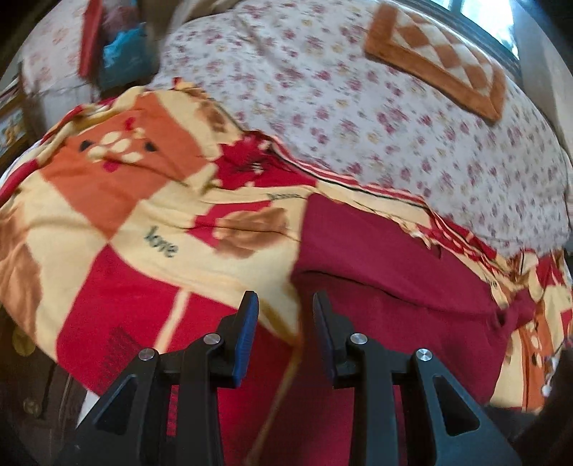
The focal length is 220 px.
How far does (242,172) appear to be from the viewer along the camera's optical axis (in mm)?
395

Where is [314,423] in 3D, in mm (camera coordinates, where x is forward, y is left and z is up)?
(139, -24, -156)

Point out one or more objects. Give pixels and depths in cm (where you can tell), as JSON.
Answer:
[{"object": "blue bag", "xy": [125, 61]}, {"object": "floral bedsheet", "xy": [358, 108], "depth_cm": 40.1}, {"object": "dark maroon garment", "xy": [386, 287], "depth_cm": 23.5}]

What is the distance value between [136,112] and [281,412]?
19.47 inches

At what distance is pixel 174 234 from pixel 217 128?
248 mm

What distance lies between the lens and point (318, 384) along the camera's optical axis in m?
0.16

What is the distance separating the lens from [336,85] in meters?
0.40

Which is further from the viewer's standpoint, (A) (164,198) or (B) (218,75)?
(B) (218,75)

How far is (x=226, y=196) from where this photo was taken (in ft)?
1.17

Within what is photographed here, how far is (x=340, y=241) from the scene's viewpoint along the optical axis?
0.26m

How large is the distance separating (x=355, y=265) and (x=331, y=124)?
325 mm

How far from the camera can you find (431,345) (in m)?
0.20

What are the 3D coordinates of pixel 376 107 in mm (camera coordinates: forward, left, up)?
(388, -197, 291)

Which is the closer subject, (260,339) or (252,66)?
(260,339)

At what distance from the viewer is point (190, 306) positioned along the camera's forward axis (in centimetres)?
20.2

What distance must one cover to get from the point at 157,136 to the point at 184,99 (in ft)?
0.49

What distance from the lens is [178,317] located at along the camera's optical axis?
0.19m

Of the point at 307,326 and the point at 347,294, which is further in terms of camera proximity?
the point at 347,294
